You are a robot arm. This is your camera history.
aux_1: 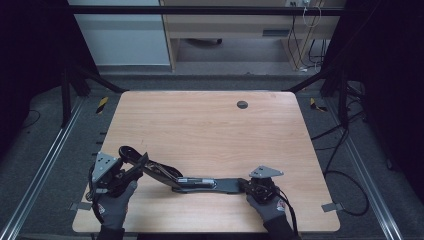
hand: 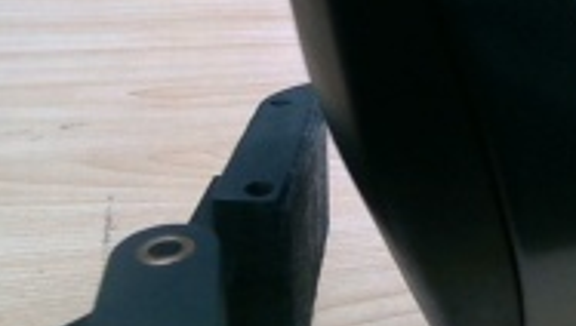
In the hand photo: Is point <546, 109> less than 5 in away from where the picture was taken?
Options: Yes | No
Yes
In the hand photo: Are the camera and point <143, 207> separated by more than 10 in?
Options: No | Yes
Yes
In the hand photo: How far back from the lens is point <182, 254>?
3 in
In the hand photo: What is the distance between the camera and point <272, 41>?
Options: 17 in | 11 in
17 in
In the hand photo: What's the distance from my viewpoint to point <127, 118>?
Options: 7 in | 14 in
14 in
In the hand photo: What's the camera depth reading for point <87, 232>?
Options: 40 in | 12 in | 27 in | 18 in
12 in
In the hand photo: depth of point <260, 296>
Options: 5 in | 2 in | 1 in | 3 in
3 in
